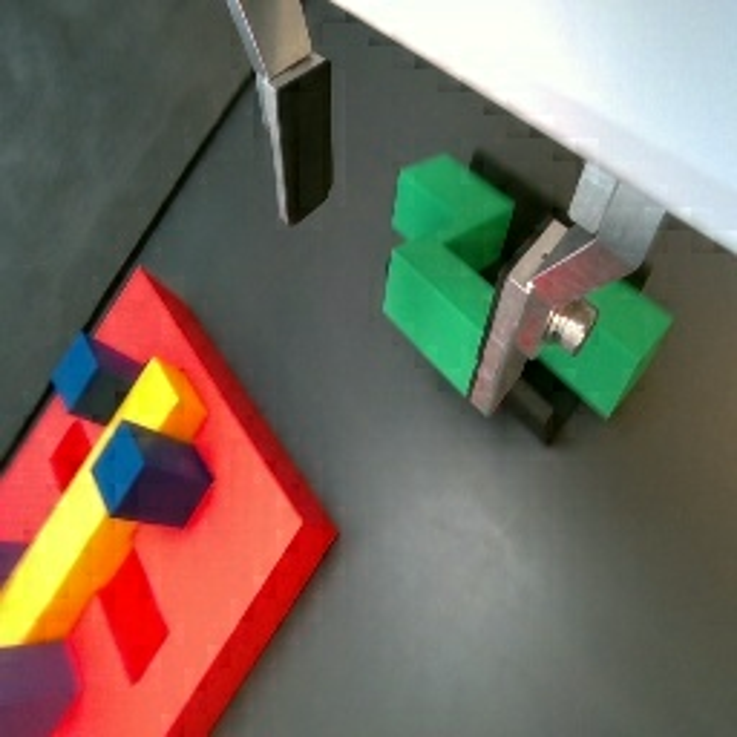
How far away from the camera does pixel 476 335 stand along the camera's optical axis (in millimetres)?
207

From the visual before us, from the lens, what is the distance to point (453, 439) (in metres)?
0.294

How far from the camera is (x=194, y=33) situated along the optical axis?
0.438m

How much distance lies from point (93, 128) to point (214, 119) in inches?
4.45

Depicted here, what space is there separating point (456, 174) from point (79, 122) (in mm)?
366

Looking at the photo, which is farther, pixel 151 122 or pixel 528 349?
pixel 151 122

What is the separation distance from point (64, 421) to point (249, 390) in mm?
150

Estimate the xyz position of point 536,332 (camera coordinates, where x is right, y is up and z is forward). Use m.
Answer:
(0.045, 0.007, 0.114)

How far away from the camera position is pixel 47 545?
29.5 cm

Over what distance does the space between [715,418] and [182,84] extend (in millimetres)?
480

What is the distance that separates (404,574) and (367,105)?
0.294 metres

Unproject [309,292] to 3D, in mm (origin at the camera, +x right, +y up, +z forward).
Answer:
(-41, 49, 368)

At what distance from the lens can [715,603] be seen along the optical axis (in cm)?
22.3

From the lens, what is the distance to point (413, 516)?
0.956 ft

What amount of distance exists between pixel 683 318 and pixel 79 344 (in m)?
0.372

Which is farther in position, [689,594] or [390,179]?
[390,179]

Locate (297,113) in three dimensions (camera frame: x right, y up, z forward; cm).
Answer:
(-2.1, 6.4, 14.9)

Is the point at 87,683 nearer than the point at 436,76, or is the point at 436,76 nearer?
the point at 87,683

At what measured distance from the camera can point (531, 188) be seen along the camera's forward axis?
274 millimetres

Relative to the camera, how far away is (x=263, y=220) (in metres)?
0.408

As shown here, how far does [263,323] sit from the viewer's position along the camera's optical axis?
0.378 metres

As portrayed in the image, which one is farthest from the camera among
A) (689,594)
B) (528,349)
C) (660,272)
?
(660,272)

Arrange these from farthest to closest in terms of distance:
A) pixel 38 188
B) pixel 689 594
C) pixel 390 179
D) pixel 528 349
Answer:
pixel 38 188, pixel 390 179, pixel 689 594, pixel 528 349
